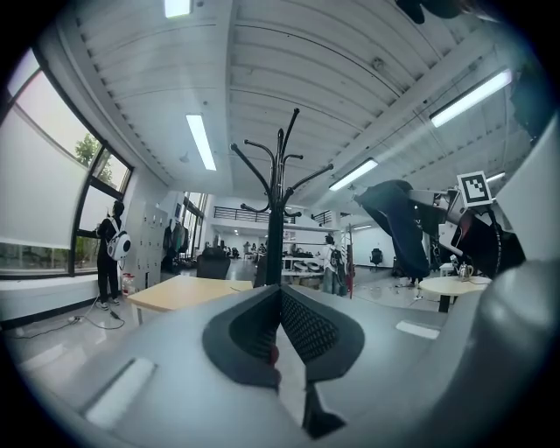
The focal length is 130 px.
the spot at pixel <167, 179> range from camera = 2.82 m.
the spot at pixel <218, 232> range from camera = 4.38 m.
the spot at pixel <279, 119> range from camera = 1.51 m.
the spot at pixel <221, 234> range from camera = 4.38 m.
